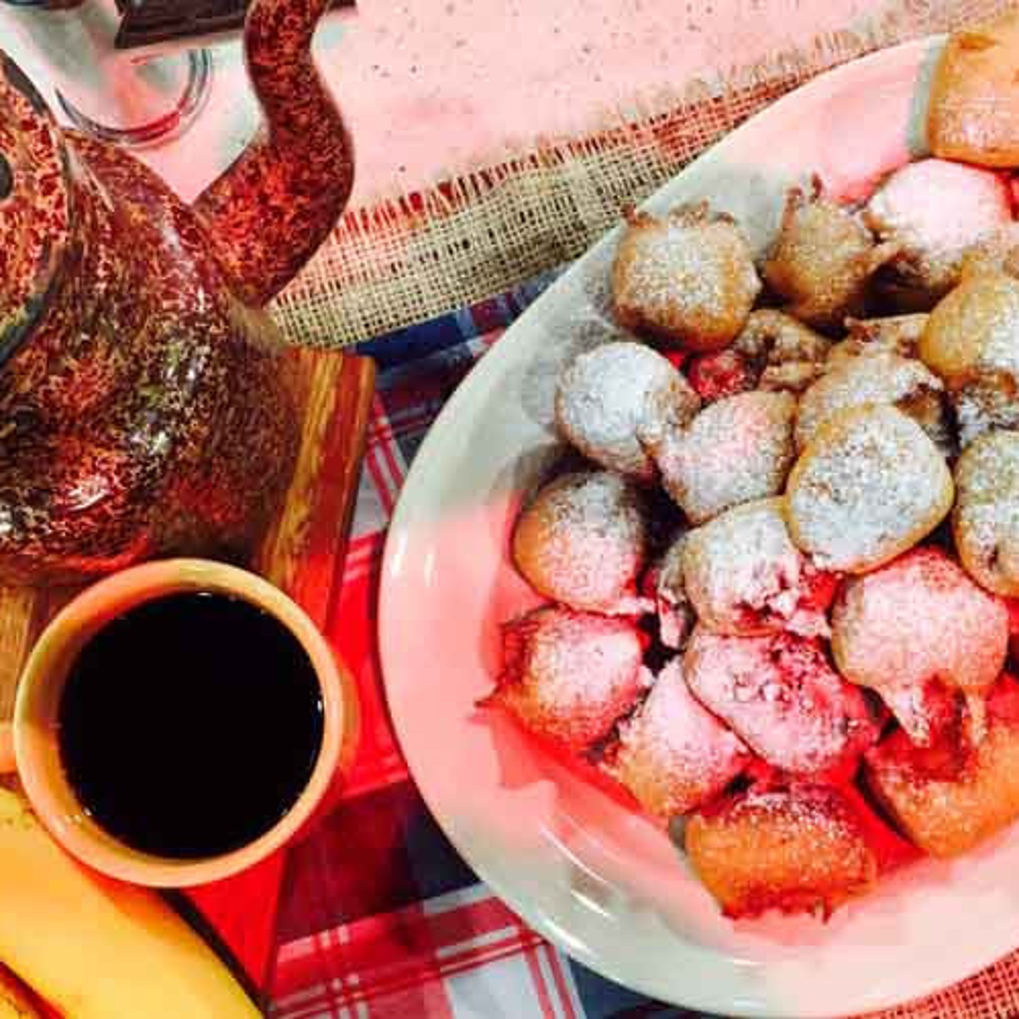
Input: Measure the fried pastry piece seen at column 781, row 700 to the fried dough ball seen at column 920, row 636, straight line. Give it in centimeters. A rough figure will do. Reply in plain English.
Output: Close to 4 cm.
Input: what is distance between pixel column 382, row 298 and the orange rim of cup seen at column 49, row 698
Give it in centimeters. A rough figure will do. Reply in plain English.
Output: About 19 cm.
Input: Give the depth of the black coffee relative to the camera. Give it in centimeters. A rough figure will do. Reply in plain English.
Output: I'd estimate 58 cm.
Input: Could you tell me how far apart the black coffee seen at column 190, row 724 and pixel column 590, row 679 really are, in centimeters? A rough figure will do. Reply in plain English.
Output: The distance is about 11 cm.
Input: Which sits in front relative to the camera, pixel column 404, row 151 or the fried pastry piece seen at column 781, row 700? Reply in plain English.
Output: The fried pastry piece seen at column 781, row 700 sits closer.
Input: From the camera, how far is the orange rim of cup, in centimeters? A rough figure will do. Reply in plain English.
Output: I'd say 57 cm.
